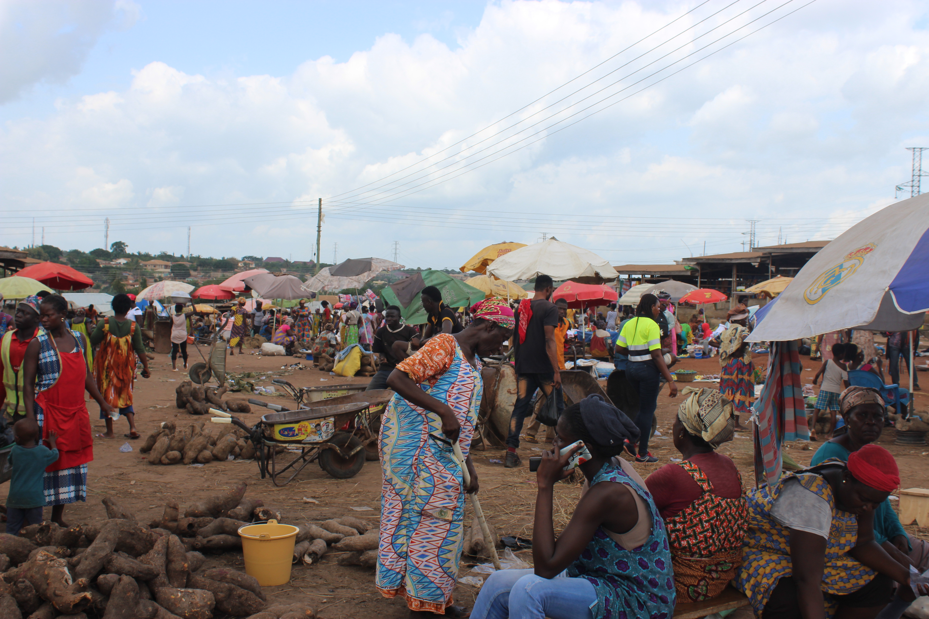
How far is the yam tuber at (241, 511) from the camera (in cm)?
415.2
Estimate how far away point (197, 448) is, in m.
6.75
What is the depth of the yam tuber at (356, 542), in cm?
400.0
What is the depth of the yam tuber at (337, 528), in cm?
427.0
